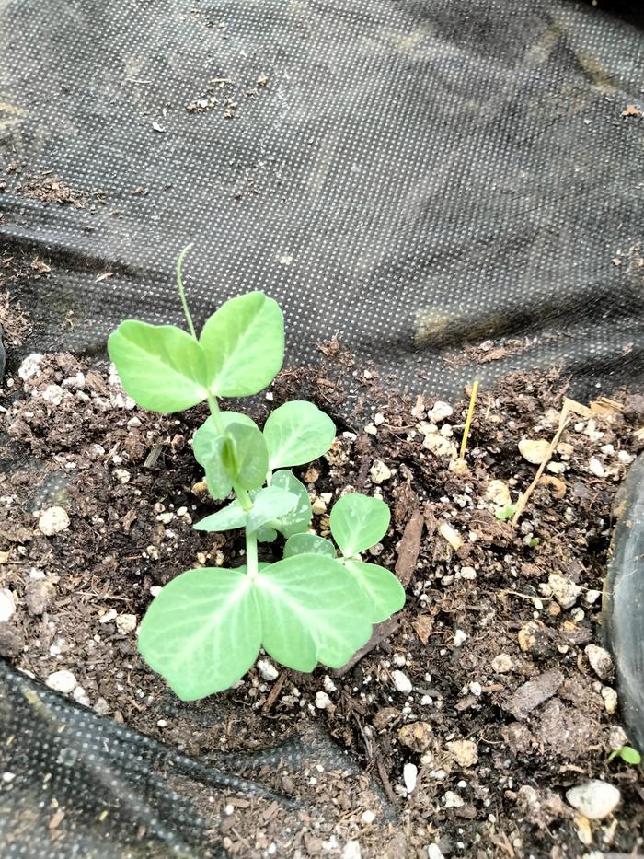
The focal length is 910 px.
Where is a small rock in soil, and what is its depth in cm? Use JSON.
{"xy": [533, 693], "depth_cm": 19.9}
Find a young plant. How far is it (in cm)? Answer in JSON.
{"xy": [262, 506], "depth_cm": 17.4}
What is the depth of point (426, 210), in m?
0.26
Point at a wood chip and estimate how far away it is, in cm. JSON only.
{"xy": [409, 549], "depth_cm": 21.3}
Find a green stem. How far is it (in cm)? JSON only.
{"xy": [221, 431], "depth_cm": 16.7}
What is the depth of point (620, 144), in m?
0.26
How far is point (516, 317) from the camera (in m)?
0.24
